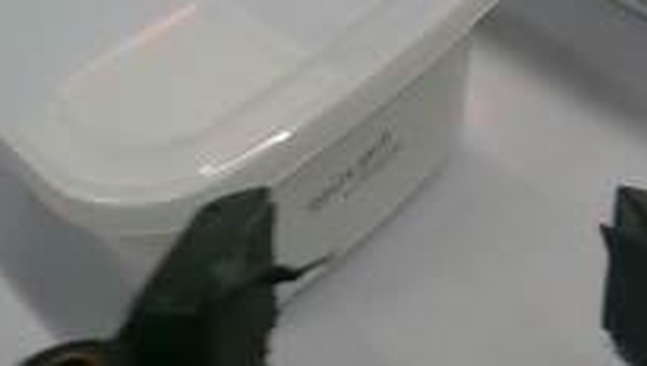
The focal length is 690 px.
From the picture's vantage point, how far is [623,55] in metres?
0.215

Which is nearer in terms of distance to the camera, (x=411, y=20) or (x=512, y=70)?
(x=411, y=20)

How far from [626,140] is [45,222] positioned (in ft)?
0.566

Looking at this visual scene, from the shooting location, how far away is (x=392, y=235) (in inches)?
7.43

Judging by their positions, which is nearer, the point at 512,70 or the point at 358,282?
the point at 358,282

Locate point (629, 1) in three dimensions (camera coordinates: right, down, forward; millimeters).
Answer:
(103, -61, 224)

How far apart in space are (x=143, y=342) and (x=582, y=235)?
0.461ft

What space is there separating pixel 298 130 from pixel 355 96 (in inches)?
0.57

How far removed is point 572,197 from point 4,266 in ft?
0.528

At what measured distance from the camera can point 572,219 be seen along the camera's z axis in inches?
7.23

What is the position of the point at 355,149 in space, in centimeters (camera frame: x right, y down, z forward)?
(0.8, -0.8, 16.0)

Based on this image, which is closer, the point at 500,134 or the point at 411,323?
the point at 411,323

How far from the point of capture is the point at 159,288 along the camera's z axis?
0.075m

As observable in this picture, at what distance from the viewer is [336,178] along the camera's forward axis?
6.30 inches

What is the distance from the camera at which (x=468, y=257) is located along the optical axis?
182 millimetres

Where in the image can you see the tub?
(190, 26)

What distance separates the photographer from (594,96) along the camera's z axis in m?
0.207

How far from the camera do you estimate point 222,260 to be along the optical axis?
0.261 ft
